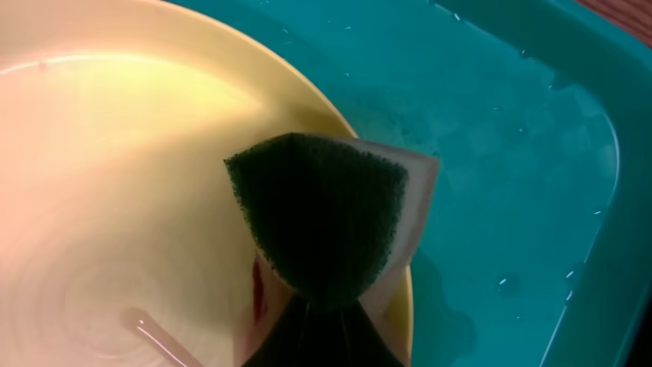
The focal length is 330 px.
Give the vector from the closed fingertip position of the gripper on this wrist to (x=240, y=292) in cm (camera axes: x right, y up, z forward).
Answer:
(-2.8, -0.2, 1.7)

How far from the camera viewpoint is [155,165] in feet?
0.36

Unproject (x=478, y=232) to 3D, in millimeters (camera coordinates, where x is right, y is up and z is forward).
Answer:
(59, -19, 126)

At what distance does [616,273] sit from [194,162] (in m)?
0.16

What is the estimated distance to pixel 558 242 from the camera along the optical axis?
0.13 m

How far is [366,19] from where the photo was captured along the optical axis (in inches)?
4.83

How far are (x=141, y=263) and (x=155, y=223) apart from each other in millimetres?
14

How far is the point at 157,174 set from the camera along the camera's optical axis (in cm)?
11.0

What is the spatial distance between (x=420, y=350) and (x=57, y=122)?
0.15 metres

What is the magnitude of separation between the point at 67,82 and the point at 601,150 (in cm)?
19.7

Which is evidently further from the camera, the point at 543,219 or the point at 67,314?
the point at 543,219

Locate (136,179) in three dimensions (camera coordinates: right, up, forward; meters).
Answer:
(-0.062, 0.001, 0.109)

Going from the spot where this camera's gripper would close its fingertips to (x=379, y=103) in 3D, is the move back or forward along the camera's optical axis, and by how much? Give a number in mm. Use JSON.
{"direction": "forward", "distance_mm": 28}

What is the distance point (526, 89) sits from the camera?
5.07 inches

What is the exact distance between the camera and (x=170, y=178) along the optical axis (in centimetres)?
11.0

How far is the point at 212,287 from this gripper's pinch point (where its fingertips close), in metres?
0.04

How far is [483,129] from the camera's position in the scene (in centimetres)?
12.7

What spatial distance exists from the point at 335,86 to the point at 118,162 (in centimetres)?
7.9

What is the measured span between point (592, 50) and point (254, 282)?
15.2cm

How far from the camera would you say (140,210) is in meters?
0.11

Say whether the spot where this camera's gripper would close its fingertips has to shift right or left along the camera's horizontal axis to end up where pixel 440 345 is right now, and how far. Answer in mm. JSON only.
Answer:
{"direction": "right", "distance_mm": 44}

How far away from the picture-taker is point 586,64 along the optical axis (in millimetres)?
127

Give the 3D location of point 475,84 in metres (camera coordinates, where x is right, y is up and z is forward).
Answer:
(0.059, 0.038, 0.127)
